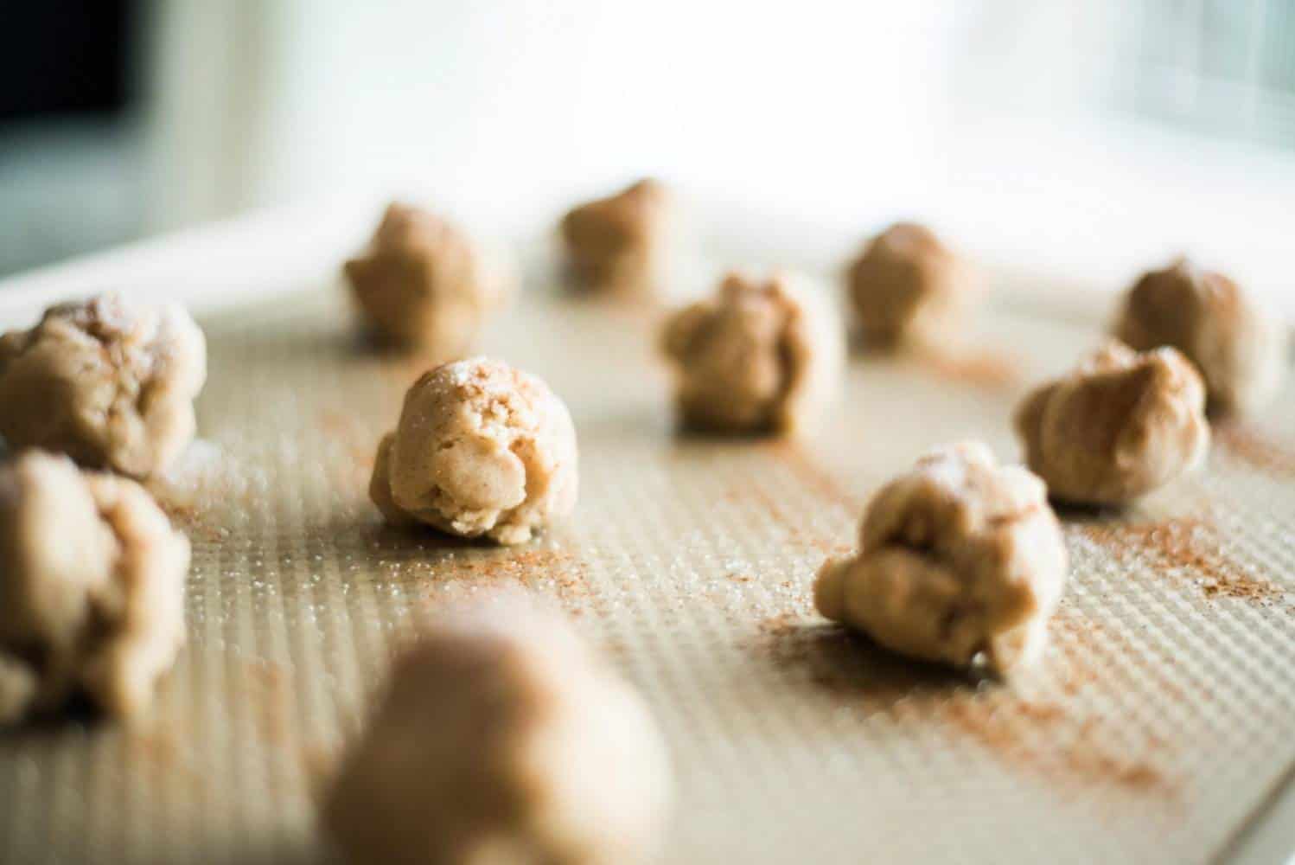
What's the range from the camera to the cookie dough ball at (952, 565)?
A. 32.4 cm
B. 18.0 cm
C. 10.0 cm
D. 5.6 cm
A
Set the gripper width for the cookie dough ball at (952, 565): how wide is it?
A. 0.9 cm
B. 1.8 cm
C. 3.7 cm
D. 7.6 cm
C
